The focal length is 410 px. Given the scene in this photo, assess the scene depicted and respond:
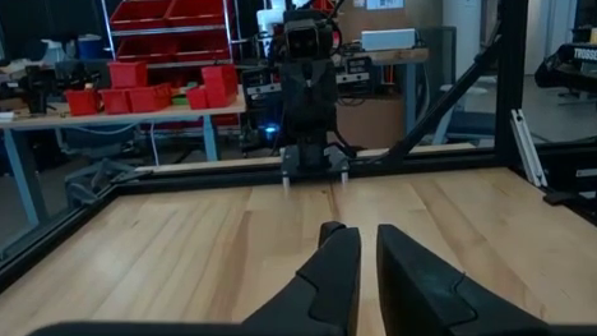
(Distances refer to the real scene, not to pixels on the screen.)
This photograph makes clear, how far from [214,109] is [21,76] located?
1425 millimetres

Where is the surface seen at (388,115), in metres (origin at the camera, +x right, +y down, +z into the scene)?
(0.570, -0.329, 2.569)

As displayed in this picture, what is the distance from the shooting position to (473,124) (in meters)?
2.628

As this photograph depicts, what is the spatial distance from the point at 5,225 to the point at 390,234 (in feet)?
12.628

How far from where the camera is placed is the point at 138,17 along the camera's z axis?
5.028 metres

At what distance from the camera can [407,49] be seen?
8.155 ft

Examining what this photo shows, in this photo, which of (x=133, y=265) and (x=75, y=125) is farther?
(x=75, y=125)

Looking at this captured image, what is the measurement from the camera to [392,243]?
90mm

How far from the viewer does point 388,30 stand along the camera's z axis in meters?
2.692

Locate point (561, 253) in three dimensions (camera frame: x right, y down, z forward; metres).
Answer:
(0.312, 0.101, 0.458)

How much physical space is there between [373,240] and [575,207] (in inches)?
12.41

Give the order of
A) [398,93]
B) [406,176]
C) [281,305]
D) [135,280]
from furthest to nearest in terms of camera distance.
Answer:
[398,93] → [406,176] → [135,280] → [281,305]

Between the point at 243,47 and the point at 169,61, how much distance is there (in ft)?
2.823

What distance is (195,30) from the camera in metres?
4.935

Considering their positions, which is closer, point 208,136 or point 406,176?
point 406,176

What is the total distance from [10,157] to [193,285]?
10.012 ft

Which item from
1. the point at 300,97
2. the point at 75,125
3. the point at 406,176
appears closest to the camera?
the point at 300,97

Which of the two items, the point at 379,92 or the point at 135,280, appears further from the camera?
the point at 379,92

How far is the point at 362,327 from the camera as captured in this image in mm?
375

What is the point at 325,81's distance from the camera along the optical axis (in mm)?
572

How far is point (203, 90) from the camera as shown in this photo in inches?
93.56

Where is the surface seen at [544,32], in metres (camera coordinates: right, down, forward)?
(3.085, -1.704, 4.919)

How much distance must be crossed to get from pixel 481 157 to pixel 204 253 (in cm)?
55.5
